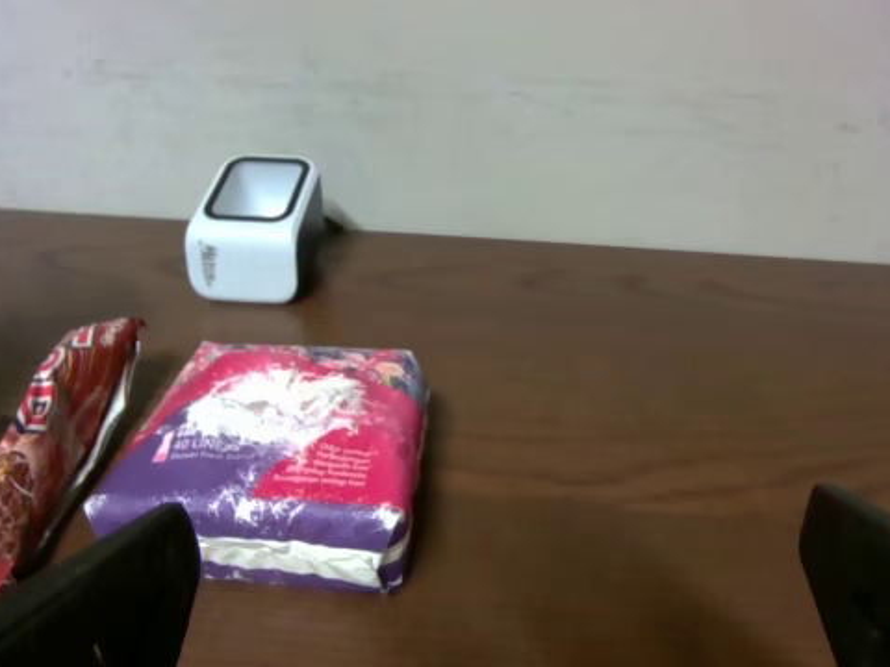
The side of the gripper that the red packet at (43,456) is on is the left.
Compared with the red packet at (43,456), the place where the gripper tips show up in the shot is lower.
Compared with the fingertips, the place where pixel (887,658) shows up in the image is lower.
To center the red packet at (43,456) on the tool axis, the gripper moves 0.208 m to the left and 0.098 m down.
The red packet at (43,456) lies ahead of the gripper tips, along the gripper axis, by 0.156 m.
